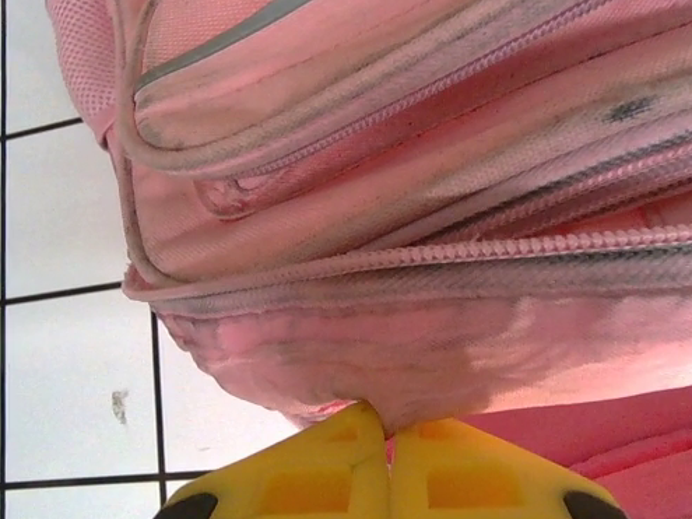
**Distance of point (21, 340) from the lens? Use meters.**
Estimated at 0.32 meters.

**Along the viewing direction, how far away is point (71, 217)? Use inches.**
I'd say 13 inches.

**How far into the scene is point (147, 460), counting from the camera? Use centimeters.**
Roughly 29 centimeters from the viewpoint.

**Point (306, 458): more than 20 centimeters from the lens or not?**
No

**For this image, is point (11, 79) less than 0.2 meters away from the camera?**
No

